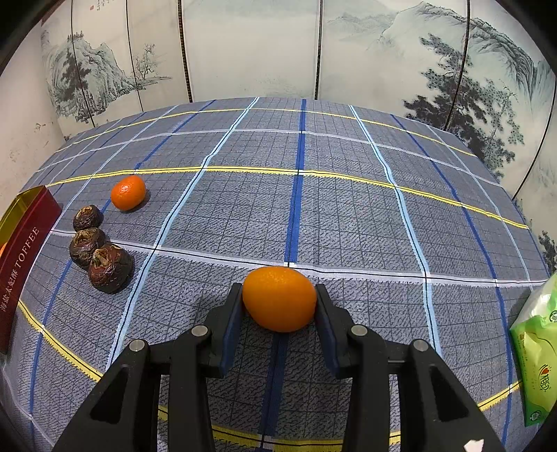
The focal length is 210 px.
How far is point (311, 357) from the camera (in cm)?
10.1
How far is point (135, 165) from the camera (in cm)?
23.6
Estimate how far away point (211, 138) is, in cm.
26.7
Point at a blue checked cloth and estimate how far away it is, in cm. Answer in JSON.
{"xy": [348, 216], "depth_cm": 16.9}
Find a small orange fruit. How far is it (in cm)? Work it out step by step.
Location: (279, 298)
Edges: (242, 299), (316, 299)
Size in the image = 316 − 242 = 74 px
True size ≈ 3.6 cm
Distance from the camera = focal length × true size / size in the image = 210 × 3.6 / 74 = 10.2 cm
